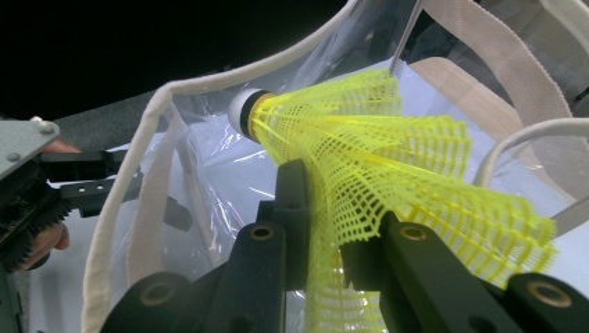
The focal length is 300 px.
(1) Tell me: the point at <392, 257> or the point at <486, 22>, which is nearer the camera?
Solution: point at <392, 257>
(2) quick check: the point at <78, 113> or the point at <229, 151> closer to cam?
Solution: point at <229, 151>
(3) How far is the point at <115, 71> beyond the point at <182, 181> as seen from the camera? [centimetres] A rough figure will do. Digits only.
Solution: 59
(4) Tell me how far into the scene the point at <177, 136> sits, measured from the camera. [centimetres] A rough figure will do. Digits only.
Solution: 18
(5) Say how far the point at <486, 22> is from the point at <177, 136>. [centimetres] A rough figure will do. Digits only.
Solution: 23
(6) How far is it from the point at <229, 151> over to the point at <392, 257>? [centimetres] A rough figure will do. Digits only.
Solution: 30
